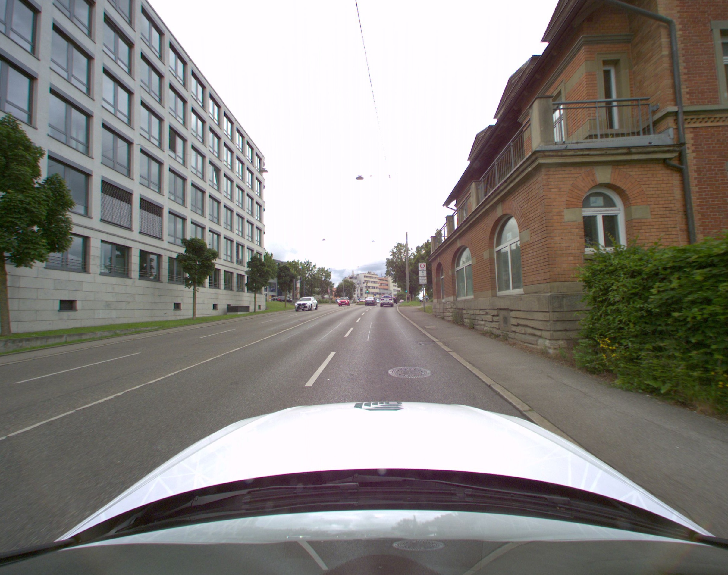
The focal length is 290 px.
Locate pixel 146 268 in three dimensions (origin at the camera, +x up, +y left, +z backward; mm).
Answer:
(1284, 15150, -21092)

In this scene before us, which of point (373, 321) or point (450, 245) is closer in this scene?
point (450, 245)

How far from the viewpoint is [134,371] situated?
21.7 feet

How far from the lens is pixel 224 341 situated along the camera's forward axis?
1087 cm

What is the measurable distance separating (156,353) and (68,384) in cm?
336

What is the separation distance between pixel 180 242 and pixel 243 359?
18.5m

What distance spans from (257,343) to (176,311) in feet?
58.4

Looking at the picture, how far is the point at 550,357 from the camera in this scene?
20.1 ft

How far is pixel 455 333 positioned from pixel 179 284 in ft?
75.0

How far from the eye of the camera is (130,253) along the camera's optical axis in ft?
64.4

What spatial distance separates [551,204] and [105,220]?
2258 cm

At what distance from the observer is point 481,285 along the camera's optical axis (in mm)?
10621

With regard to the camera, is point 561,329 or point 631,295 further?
point 561,329

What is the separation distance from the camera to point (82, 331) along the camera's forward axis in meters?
13.9

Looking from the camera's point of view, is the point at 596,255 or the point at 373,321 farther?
the point at 373,321

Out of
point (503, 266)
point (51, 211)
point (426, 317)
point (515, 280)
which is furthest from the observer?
point (426, 317)

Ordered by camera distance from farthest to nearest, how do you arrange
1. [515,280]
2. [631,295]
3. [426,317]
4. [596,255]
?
[426,317] > [515,280] > [596,255] > [631,295]

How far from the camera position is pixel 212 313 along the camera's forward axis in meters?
28.6

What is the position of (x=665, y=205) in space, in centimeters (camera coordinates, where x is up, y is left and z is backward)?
(181, -679, -633)

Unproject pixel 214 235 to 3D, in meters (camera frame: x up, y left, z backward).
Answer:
(5.23, 15.23, -30.78)

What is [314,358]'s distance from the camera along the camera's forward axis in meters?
7.06

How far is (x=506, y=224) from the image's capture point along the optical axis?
932 cm

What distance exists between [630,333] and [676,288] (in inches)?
40.2
